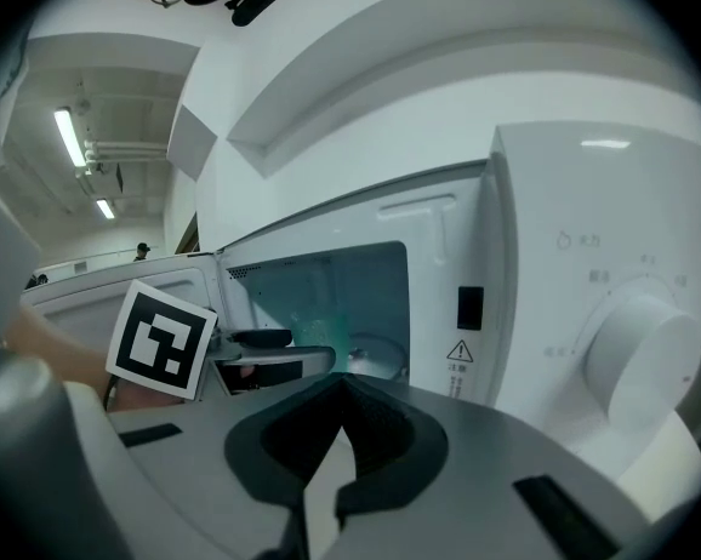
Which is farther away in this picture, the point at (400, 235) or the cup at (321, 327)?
The cup at (321, 327).
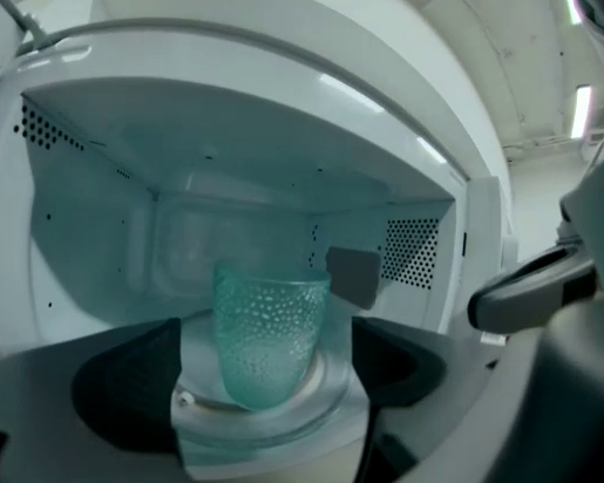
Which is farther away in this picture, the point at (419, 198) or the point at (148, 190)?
The point at (148, 190).
